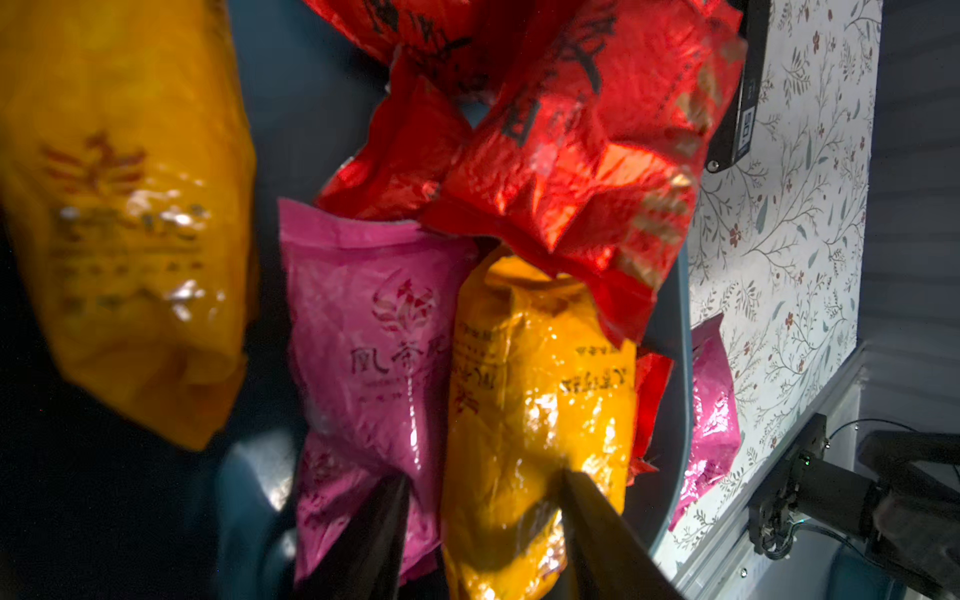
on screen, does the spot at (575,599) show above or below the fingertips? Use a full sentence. In the photo, the spot at (575,599) is below the fingertips.
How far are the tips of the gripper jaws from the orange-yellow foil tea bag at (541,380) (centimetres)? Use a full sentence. Measured from the fingertips, the orange-yellow foil tea bag at (541,380) is 3.9 cm away.
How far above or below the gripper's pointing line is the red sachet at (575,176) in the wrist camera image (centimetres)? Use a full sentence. Seen from the wrist camera, the red sachet at (575,176) sits off the gripper axis vertically, at 7.8 cm up.
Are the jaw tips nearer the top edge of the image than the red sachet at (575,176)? No.
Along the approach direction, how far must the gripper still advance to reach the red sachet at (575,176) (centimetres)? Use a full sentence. Along the tool axis, the red sachet at (575,176) sits beyond the tool tip by 1.0 cm.
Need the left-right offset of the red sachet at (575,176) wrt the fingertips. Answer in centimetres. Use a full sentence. To be in line with the red sachet at (575,176), the fingertips should slide 2.0 cm right.
